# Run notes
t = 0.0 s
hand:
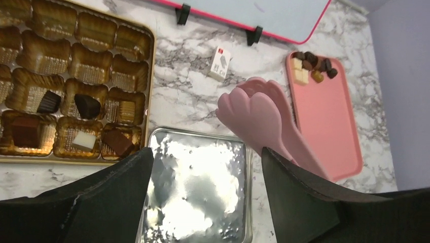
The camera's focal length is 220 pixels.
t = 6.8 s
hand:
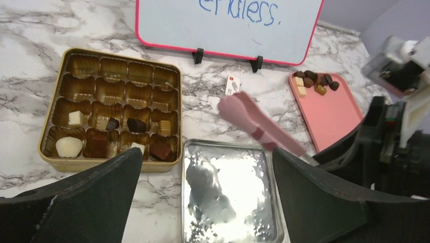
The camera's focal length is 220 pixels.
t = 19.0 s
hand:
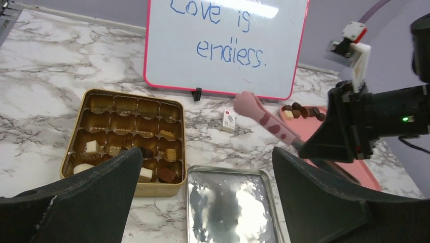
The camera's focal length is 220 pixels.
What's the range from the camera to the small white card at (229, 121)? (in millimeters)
534 mm
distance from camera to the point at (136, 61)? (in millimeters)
561 mm
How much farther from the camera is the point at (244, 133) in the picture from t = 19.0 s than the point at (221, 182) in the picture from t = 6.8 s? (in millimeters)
156 mm
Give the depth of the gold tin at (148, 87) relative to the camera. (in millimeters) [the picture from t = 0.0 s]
276 mm
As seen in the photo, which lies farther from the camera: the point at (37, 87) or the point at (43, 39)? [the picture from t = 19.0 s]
the point at (43, 39)
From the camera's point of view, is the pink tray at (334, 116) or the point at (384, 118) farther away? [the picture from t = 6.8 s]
the pink tray at (334, 116)
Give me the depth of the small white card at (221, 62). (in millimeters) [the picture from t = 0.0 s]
386 mm
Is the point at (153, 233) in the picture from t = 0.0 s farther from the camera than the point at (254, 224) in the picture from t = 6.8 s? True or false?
false
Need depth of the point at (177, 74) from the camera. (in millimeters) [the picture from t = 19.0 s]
515 mm
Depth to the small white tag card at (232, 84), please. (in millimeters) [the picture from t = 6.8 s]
481 mm
